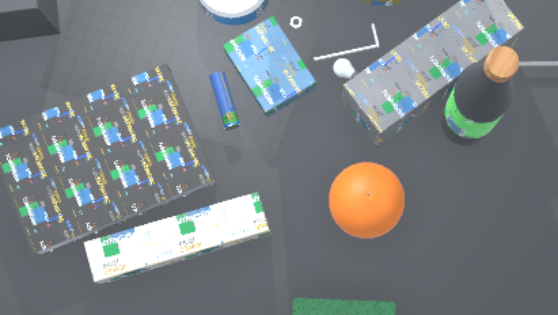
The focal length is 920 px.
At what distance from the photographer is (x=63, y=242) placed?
103.9 centimetres

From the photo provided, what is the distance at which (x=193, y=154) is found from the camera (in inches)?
40.85

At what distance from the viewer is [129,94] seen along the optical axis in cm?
105.5

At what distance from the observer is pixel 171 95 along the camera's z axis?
3.452 feet

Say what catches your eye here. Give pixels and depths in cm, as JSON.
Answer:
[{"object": "bottle", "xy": [479, 97], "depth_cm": 89.2}, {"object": "box", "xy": [269, 67], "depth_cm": 105.4}]

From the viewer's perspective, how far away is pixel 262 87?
3.444 feet

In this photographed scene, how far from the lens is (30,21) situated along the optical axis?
1.053m

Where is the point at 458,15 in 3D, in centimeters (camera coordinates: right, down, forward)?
(19.8, -15.7, 100.8)

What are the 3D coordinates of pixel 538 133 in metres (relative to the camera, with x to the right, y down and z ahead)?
(0.303, -0.029, 1.050)

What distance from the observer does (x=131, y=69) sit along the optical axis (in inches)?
42.90

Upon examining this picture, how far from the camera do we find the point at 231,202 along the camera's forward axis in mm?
1015
